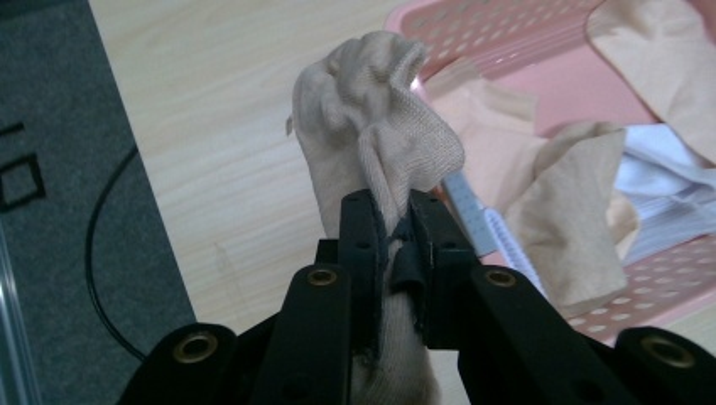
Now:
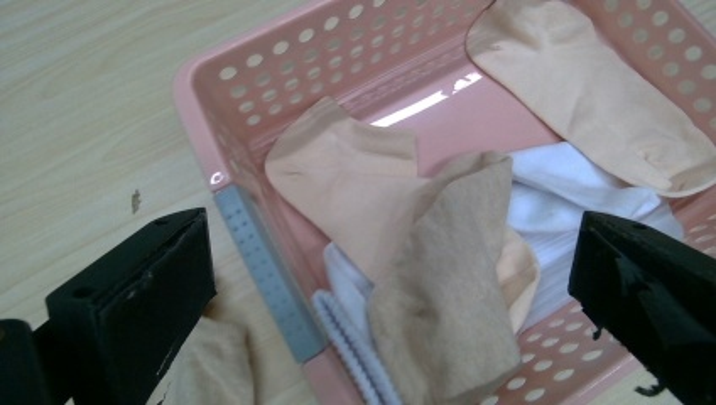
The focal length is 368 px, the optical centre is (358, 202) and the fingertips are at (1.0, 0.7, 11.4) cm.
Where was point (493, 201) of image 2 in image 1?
[609, 162]
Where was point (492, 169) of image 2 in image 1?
[611, 136]
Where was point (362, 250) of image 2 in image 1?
[487, 190]
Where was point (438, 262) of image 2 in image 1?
[567, 202]
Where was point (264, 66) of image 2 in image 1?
[442, 22]
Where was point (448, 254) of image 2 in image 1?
[575, 196]
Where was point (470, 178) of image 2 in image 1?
[594, 140]
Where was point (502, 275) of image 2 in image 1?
[609, 222]
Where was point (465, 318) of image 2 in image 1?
[587, 246]
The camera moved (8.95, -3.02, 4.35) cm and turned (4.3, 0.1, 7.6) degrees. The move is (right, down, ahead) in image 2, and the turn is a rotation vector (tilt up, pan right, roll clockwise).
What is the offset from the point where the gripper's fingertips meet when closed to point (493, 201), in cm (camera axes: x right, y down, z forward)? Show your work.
Match in image 1: (609, 162)
Lens distortion: small
With the camera's turn undone = (609, 162) rotated by (-4.3, -0.1, -7.6) degrees = (600, 157)
Disparity in x = 600 - 493 = 107 px
Pixels from centre = 600 - 358 = 242 px
Depth = (focal length × move right - pixels from centre × move ahead) / disparity = (368 × 8.95 - 242 × 4.35) / 107 = (3293.6 - 1052.7) / 107 = 2240.9 / 107 = 20.9 cm
Right of the camera = (x - centre x) × depth / focal length = (493 - 358) × 20.9 / 368 = 7.7 cm
Down from the camera = (y - centre y) × depth / focal length = (201 - 202) × 20.9 / 368 = -0.1 cm
Offset = (right, down, depth) - fingertips = (7.7, -0.1, 20.9) - (1.0, 0.7, 11.4) = (6.7, -0.8, 9.5) cm
Between the fingers? no
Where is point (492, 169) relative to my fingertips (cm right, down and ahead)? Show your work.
Match in image 1: (611, 136)
Lens distortion: small
With the camera's turn undone = (611, 136) rotated by (-4.3, -0.1, -7.6) degrees = (598, 132)
Disparity in x = 598 - 492 = 106 px
Pixels from centre = 598 - 358 = 240 px
Depth = (focal length × move right - pixels from centre × move ahead) / disparity = (368 × 8.95 - 240 × 4.35) / 106 = (3293.6 - 1044) / 106 = 2249.6 / 106 = 21.2 cm
Right of the camera = (x - centre x) × depth / focal length = (492 - 358) × 21.2 / 368 = 7.7 cm
Down from the camera = (y - centre y) × depth / focal length = (169 - 202) × 21.2 / 368 = -1.9 cm
Offset = (right, down, depth) - fingertips = (7.7, -1.9, 21.2) - (1.0, 0.7, 11.4) = (6.7, -2.6, 9.8) cm
Between the fingers? no
